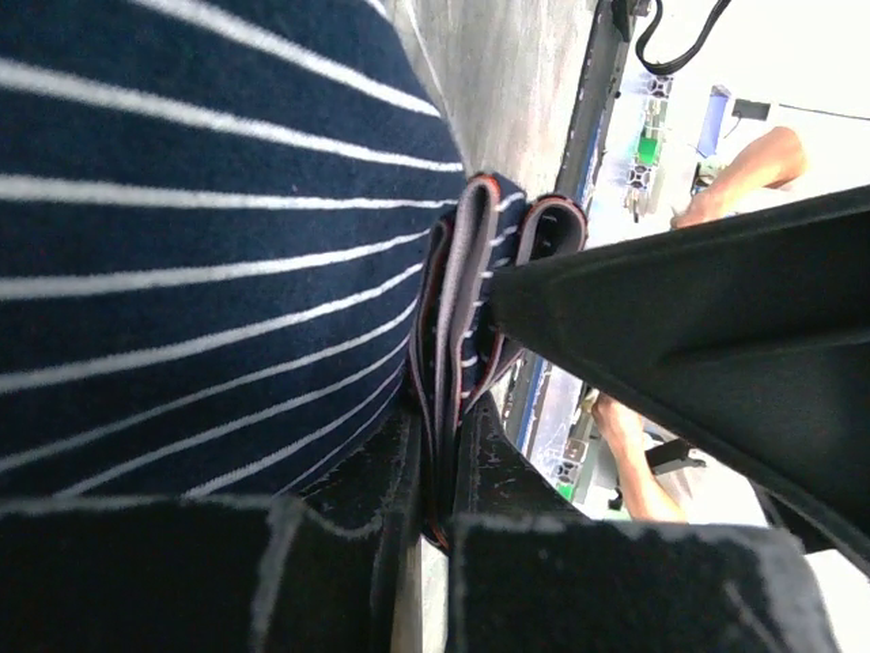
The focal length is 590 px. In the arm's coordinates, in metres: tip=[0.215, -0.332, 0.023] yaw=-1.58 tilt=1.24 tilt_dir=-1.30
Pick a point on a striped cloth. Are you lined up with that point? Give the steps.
Striped cloth: at (184, 180)
Going straight down, the gripper lands at: (418, 390)
Gap right in the picture ≈ -0.055 m
Gap up in the picture ≈ 0.076 m
Picture right, in the arm's axes = (cos(yaw), sin(yaw)) = (cos(-1.58), sin(-1.58)) = (-0.009, -1.000)
Picture up, in the arm's axes = (-sin(yaw), cos(yaw)) = (1.000, -0.009)
Move = gap right × picture right + gap up × picture up = -0.055 × (-0.009, -1.000) + 0.076 × (1.000, -0.009) = (0.076, 0.054) m
Goal = tip + move = (0.215, -0.332) + (0.076, 0.054) = (0.291, -0.278) m
Length of the move = √(0.076² + 0.054²) = 0.093 m
Lined up (within 0.02 m)? 0.093 ≥ 0.02, so no
